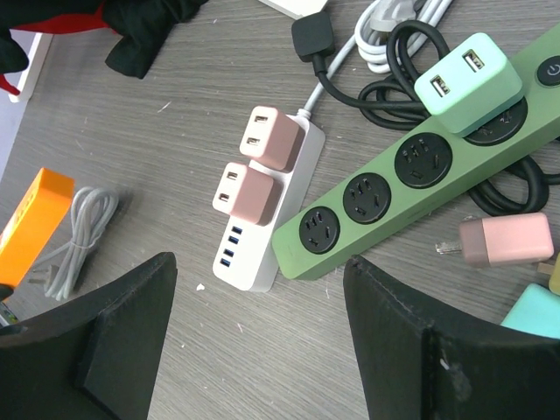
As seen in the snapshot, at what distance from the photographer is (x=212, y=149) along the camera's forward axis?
0.419 metres

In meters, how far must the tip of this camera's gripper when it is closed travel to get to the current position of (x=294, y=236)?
0.158

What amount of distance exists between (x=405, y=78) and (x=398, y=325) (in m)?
0.244

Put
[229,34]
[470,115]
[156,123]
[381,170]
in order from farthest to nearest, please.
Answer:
1. [156,123]
2. [229,34]
3. [381,170]
4. [470,115]

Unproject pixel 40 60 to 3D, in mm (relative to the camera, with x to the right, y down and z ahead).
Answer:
(-463, -289, 711)

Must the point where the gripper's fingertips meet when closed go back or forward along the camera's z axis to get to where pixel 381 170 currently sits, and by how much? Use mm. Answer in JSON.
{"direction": "forward", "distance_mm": 115}

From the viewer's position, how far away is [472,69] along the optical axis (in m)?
0.187

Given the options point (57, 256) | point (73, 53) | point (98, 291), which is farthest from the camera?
point (73, 53)

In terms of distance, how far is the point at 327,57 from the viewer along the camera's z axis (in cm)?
35.7

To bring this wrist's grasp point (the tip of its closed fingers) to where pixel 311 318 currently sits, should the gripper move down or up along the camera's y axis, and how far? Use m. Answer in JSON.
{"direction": "down", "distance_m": 0.072}

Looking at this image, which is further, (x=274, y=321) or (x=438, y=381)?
(x=274, y=321)

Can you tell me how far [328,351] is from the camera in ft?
0.998

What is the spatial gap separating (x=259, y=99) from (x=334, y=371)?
271 mm

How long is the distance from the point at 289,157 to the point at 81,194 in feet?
1.090

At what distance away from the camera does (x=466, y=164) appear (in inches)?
8.96

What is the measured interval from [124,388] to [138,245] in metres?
0.384

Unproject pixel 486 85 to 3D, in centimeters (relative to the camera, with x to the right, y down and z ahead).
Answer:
(9.9, -6.0, 18.6)

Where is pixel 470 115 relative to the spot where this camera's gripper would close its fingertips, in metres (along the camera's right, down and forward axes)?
(0.110, -0.070, 0.055)

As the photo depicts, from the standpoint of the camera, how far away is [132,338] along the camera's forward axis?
100 millimetres

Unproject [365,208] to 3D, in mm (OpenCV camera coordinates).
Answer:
(59, -1, 265)

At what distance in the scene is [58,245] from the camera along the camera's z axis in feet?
1.796

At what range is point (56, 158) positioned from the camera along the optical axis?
2.000 feet

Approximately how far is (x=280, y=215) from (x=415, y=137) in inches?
4.95

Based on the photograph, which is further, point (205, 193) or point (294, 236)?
point (205, 193)

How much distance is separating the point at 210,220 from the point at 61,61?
50.5 centimetres

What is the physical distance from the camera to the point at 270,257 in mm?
329

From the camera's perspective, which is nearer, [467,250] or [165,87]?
[467,250]
